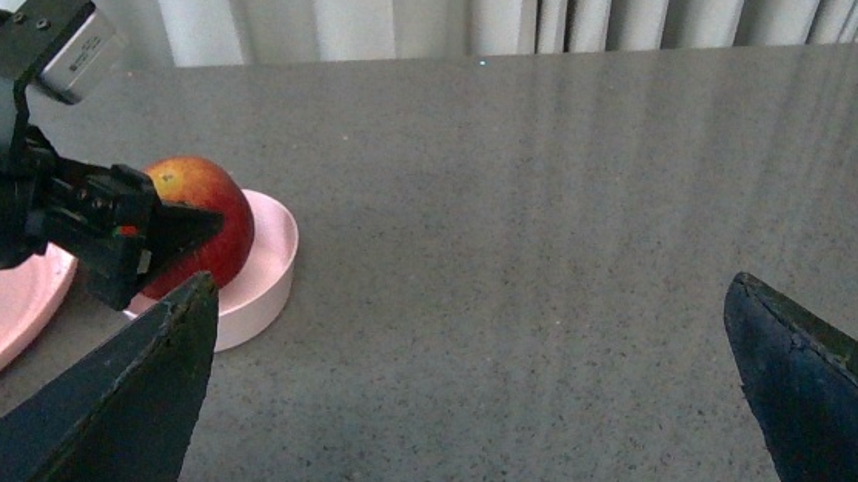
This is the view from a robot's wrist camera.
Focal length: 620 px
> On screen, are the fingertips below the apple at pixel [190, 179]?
Yes.
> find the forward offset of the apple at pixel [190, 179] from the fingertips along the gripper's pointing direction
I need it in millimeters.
The remaining forward travel before the fingers are even with the apple at pixel [190, 179] is 227 millimeters.
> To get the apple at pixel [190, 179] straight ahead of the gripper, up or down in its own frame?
In the gripper's own frame, the vertical direction toward the apple at pixel [190, 179] is down.
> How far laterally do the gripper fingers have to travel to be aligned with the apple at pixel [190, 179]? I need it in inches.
The off-center distance of the apple at pixel [190, 179] from the gripper centerline is 5.7 inches to the left.
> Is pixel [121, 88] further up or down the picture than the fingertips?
In the picture, pixel [121, 88] appears further up.
